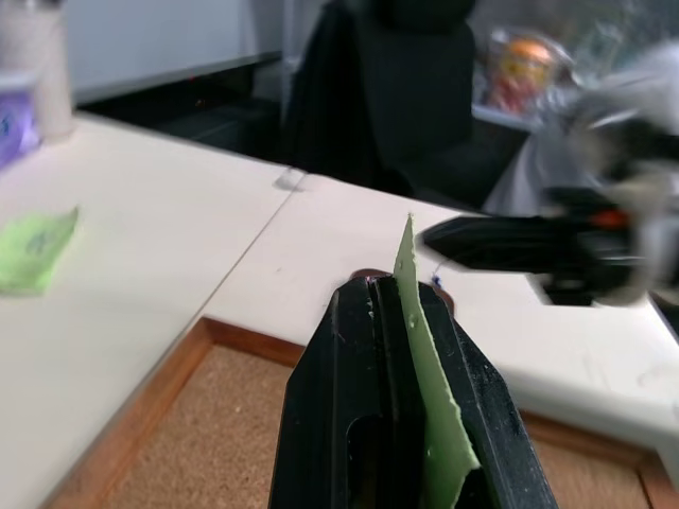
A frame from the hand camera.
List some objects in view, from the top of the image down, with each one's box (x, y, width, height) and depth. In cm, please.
1. purple container: [0, 71, 39, 99], 46.4 cm
2. green sticky note: [0, 209, 79, 84], 34.9 cm
3. cork board: [104, 347, 545, 162], 21.7 cm

